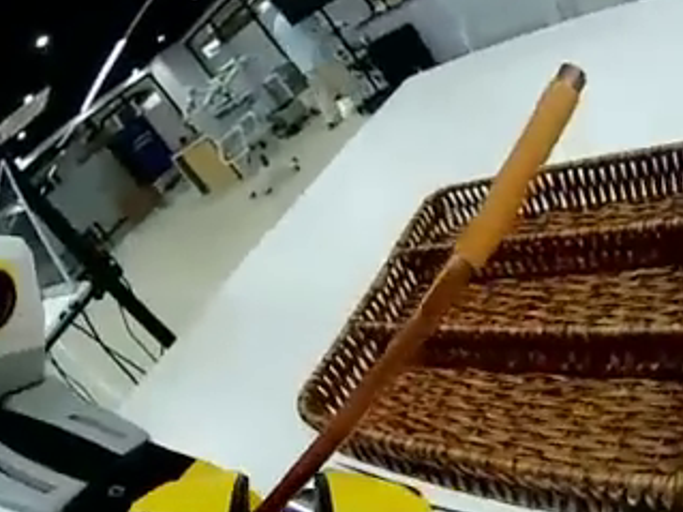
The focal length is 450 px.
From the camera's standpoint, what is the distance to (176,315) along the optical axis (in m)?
2.92

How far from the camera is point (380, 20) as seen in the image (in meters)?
3.83

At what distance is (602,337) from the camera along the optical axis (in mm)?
211

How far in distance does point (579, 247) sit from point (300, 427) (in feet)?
0.84

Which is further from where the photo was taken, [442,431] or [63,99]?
[63,99]

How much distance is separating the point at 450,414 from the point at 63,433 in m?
0.23

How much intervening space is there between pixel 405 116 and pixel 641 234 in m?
0.68

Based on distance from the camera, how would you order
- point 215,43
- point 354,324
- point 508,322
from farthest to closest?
point 215,43, point 354,324, point 508,322

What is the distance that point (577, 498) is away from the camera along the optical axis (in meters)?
0.17

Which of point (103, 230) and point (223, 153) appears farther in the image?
point (103, 230)

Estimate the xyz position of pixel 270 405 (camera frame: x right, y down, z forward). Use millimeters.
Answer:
(-63, 139, 401)

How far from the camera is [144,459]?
133 millimetres

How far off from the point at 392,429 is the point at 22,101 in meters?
5.59

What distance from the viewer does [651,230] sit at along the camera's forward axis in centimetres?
23.8

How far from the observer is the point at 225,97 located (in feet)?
15.39

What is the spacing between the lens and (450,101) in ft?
2.58

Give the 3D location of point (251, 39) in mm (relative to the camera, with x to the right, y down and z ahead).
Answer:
(-1080, -2819, 5315)

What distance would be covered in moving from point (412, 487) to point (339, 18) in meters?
4.91

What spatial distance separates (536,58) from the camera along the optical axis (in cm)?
71.8

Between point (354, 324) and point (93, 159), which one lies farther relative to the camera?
point (93, 159)

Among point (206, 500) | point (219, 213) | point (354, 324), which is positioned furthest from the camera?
point (219, 213)

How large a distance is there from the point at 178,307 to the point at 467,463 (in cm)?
306.7

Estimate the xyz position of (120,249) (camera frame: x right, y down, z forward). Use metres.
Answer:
(-2.834, -0.101, 5.366)
